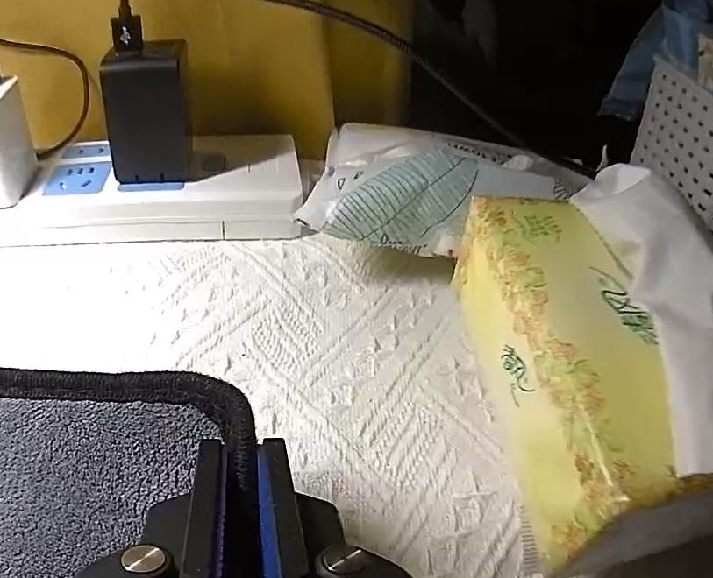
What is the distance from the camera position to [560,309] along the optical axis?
0.15m

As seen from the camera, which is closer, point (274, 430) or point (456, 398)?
point (274, 430)

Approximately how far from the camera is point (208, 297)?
236mm

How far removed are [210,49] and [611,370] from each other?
24.5cm

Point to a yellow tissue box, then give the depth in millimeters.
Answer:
(597, 370), 131 millimeters

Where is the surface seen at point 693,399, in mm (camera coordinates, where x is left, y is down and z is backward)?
(-84, 25, -112)

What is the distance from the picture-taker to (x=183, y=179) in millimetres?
258

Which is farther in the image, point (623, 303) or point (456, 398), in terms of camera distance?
point (456, 398)

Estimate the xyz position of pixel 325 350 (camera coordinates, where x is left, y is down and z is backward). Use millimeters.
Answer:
(13, 25, -222)

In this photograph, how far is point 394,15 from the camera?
274 millimetres

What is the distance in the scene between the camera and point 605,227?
16.5 cm

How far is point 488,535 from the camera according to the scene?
0.17 metres

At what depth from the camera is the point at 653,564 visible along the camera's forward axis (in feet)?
0.53

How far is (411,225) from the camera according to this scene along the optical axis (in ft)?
0.76

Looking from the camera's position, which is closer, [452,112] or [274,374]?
[274,374]

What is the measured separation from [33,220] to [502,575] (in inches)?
10.42

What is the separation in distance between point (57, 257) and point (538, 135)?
11.93 inches

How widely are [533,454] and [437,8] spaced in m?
0.25
